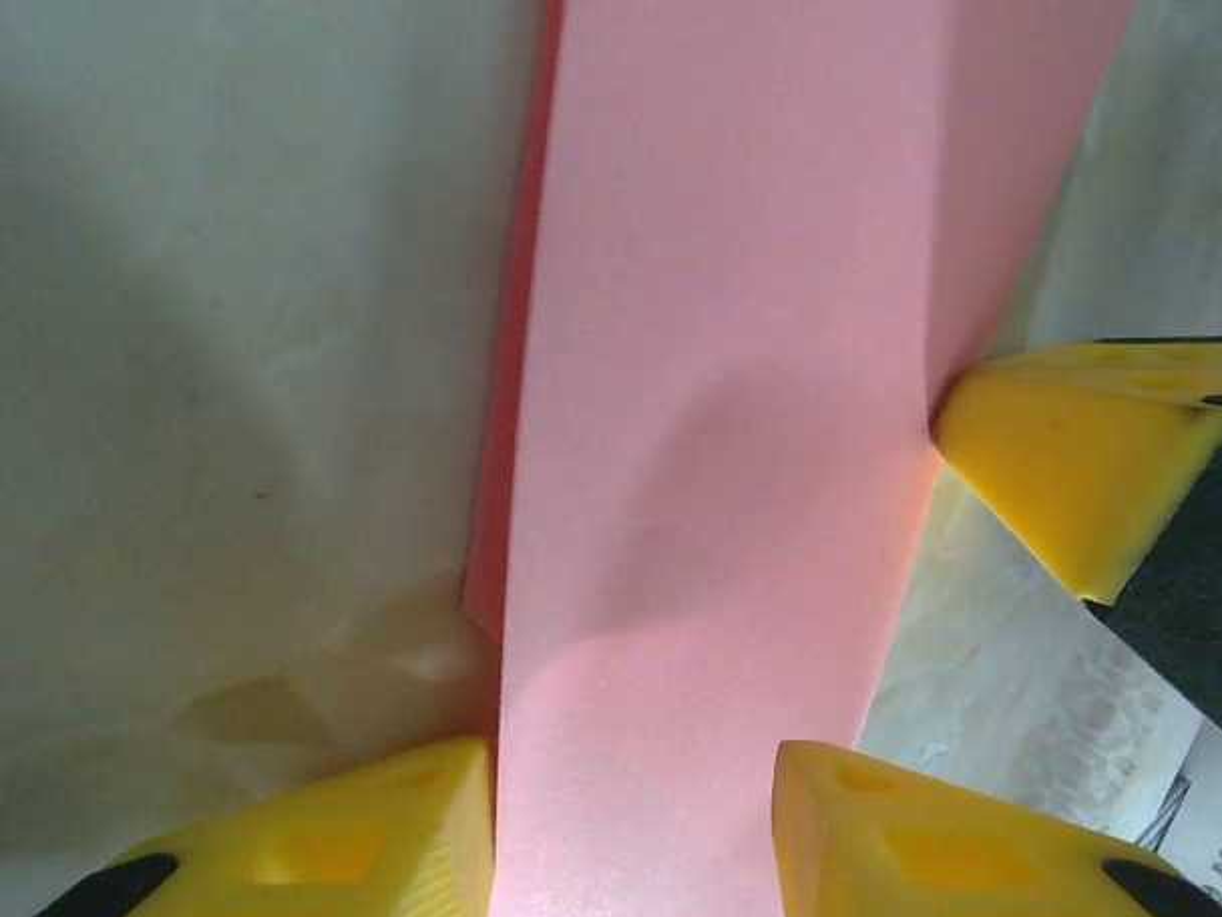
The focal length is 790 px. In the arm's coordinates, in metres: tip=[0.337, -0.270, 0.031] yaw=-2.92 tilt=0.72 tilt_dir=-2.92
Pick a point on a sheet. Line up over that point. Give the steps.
Sheet: pixel (724, 403)
Spot straight below the gripper: (561, 713)
Offset right in the image ≈ 0.027 m
Offset up in the image ≈ 0.037 m
Image right, in the arm's axes = (cos(yaw), sin(yaw)) = (cos(-2.92), sin(-2.92)) = (-0.976, -0.220)
Image up, in the arm's axes = (-sin(yaw), cos(yaw)) = (0.220, -0.976)
Move = offset right × image right + offset up × image up = 0.027 × (-0.976, -0.220) + 0.037 × (0.220, -0.976) = (-0.018, -0.042) m
Target = tip + move = (0.337, -0.270) + (-0.018, -0.042) = (0.319, -0.312) m
Distance to move = √((-0.018)² + (-0.042)²) = 0.046 m
Lined up before moving (within 0.02 m)? 0.046 ≥ 0.02, so no
